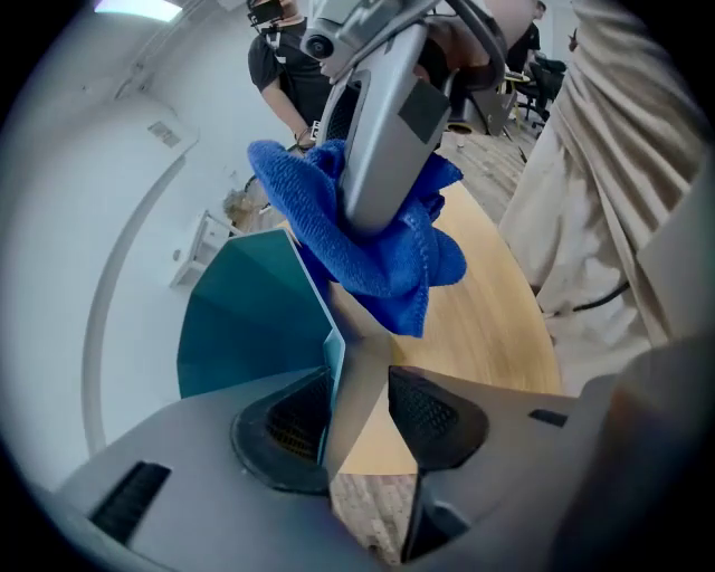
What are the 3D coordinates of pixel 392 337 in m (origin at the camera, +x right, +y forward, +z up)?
(0.074, 0.357, -0.113)

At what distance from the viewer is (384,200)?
0.296 ft

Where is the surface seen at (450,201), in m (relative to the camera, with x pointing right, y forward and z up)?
(0.257, 0.412, 0.237)

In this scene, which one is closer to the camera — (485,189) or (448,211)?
(448,211)

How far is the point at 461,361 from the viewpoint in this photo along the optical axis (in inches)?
11.43

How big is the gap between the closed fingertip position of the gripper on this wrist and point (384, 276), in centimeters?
6.0

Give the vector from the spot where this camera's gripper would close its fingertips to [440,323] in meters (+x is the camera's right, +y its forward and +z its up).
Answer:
(0.164, 0.221, -0.025)

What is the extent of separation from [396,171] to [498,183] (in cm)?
184.6

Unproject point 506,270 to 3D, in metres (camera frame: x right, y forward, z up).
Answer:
(0.332, 0.309, 0.035)

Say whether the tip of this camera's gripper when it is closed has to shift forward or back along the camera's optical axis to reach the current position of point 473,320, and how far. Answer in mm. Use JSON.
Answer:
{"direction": "forward", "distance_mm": 198}

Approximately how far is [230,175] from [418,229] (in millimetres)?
4345

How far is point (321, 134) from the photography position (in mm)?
110

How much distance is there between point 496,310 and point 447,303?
107mm

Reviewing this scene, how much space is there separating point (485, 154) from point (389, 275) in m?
2.237

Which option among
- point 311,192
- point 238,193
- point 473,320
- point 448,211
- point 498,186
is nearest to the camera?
point 311,192

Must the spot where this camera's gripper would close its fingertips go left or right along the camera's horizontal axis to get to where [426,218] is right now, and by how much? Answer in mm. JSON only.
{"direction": "right", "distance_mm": 34}

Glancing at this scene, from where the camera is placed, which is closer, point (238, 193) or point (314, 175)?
point (314, 175)

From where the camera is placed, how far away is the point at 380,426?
0.302m

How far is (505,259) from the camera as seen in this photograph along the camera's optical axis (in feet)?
1.038

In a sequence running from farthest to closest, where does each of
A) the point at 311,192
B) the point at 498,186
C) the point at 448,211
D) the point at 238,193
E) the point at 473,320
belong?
the point at 238,193, the point at 498,186, the point at 448,211, the point at 473,320, the point at 311,192

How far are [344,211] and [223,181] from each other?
13.258 ft

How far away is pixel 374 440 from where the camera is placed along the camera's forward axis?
294 mm

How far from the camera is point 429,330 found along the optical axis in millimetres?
335

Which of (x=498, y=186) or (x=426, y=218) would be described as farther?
(x=498, y=186)

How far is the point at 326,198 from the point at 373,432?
43.2 centimetres

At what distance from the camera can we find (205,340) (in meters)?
0.135

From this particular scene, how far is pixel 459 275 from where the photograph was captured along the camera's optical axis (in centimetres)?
11.6
